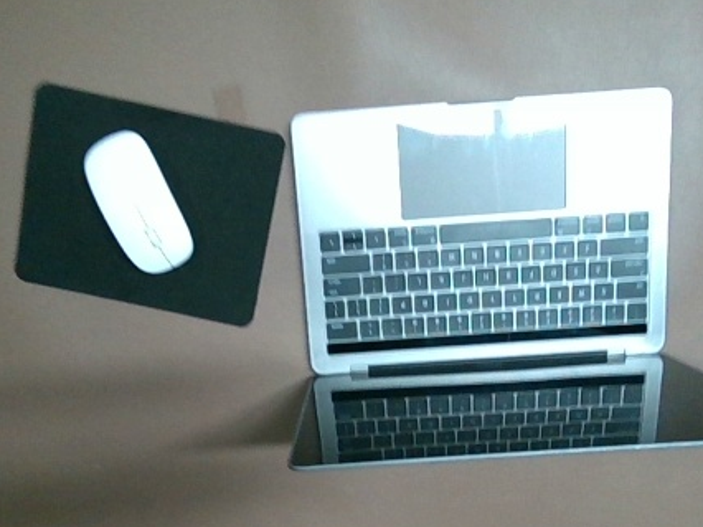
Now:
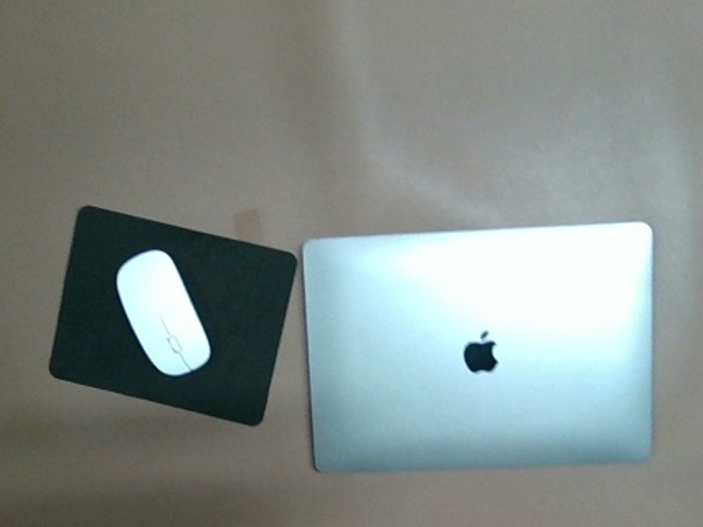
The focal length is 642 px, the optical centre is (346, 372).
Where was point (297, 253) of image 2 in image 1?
[285, 132]
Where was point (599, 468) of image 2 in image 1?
[611, 360]
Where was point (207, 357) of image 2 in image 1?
[189, 252]
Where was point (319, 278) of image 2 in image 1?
[310, 158]
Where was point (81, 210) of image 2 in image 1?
[40, 89]
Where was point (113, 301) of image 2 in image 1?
[81, 191]
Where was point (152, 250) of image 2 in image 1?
[123, 131]
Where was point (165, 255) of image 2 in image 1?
[138, 136]
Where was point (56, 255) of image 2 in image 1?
[15, 141]
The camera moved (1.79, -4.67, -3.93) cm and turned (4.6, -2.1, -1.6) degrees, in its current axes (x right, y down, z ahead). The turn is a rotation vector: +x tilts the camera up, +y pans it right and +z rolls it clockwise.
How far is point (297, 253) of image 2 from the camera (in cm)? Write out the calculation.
In image 1: (285, 132)
Lens distortion: small
Corrected for the turn = (285, 132) rotated by (-4.6, 2.1, 1.6) degrees = (316, 188)
Shift in y = 188 - 253 = -65 px
Pixels from centre = 188 - 372 = -184 px
Depth = (focal length · move down - pixels from centre · move ahead) / shift = (642 · (-4.67) - (-184) · (-3.93)) / (-65) = (-2998.14 - 723.12) / (-65) = -3721.26 / (-65) = 57.3 cm
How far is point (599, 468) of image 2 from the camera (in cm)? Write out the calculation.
In image 1: (611, 360)
Lens distortion: small
Corrected for the turn = (611, 360) rotated by (-4.6, 2.1, 1.6) degrees = (639, 420)
Shift in y = 420 - 468 = -48 px
Pixels from centre = 420 - 372 = 48 px
Depth = (focal length · move down - pixels from centre · move ahead) / shift = (642 · (-4.67) - 48 · (-3.93)) / (-48) = (-2998.14 - (-188.64)) / (-48) = -2809.5 / (-48) = 58.5 cm
